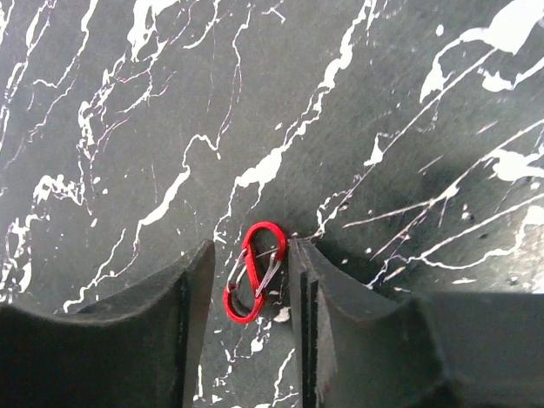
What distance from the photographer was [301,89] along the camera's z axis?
0.505ft

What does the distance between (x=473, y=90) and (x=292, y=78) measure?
73 mm

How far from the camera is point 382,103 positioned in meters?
0.14

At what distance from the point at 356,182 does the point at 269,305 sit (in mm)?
71

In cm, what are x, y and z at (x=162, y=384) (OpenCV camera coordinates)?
(-2.2, 3.6, 6.8)

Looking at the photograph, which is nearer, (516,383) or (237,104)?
(516,383)

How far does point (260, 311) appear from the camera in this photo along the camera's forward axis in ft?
0.54

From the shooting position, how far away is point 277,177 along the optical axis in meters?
0.16

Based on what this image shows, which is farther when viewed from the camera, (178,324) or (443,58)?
(443,58)

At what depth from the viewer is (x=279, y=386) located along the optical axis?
0.16 m

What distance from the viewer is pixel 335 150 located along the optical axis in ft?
0.48

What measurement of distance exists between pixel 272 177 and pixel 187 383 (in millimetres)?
97

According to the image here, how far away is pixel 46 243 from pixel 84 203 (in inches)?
2.27

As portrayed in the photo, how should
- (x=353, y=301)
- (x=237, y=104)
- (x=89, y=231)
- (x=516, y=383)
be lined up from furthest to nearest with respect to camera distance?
(x=89, y=231), (x=237, y=104), (x=353, y=301), (x=516, y=383)

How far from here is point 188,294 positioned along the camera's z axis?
0.293ft

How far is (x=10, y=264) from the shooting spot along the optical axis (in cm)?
28.3

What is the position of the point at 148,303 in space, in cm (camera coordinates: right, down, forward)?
(-2.7, 2.2, 7.5)

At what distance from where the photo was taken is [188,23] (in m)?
0.19

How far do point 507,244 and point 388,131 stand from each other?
58mm

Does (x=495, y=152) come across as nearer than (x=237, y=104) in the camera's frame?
Yes

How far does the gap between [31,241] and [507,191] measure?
0.31 m

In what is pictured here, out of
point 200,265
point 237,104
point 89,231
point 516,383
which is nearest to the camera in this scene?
point 516,383

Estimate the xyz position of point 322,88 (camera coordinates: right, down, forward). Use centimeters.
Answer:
(2.2, -5.0, 14.9)
